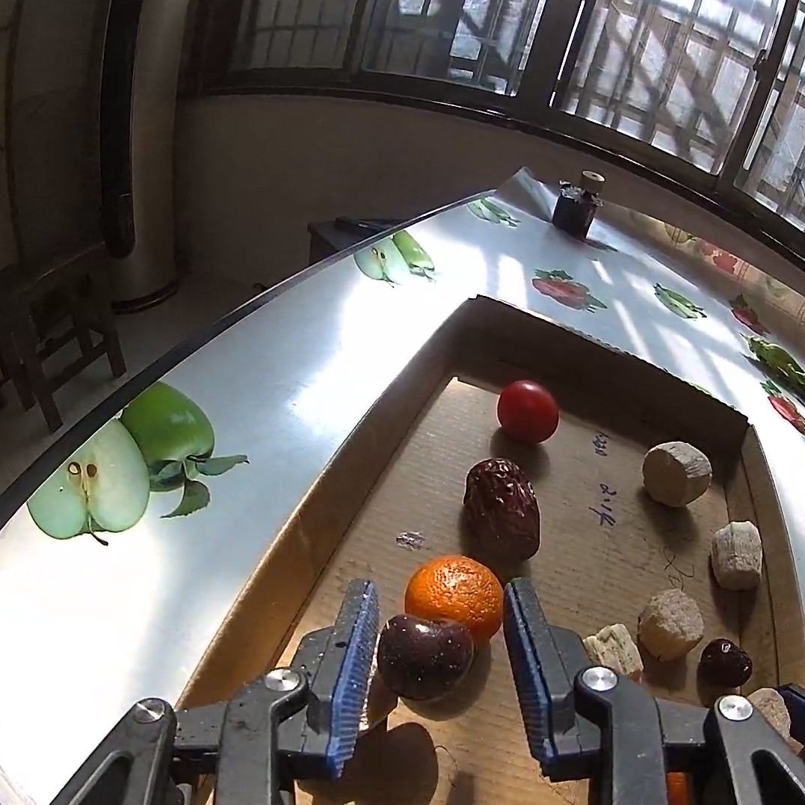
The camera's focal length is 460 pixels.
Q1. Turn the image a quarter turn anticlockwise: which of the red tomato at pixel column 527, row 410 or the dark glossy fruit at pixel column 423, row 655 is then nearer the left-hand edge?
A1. The red tomato

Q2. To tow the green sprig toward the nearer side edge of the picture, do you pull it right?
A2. Yes

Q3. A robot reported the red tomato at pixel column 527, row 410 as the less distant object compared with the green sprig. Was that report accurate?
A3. Yes

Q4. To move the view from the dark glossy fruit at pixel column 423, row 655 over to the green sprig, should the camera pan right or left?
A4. Right

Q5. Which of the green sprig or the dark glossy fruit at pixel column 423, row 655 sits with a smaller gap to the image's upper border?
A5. The green sprig

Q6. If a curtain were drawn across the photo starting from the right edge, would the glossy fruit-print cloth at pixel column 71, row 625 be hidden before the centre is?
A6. No

